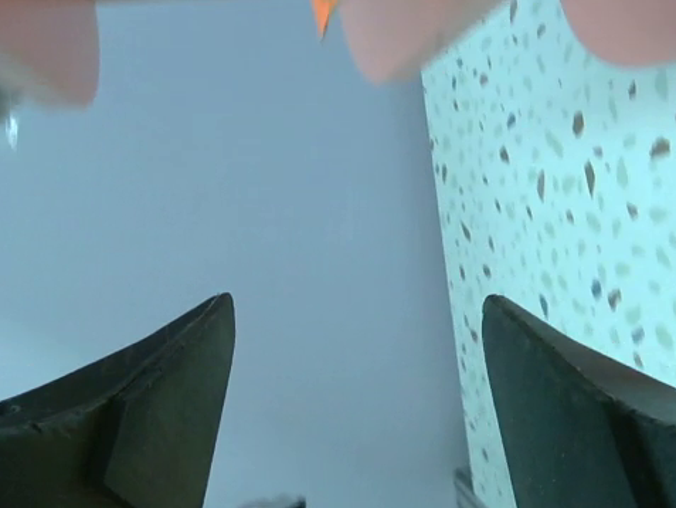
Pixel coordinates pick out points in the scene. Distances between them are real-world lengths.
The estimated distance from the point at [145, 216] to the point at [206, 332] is 68.2 cm.
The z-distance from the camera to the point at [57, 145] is 74.0 cm.
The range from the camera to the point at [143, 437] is 9.0 cm.
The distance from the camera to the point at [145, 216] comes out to 76.1 cm.
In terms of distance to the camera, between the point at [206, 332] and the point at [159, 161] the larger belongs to the point at [159, 161].
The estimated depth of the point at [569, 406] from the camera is 8.6 cm.
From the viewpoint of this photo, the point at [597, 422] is 7.6 cm away.
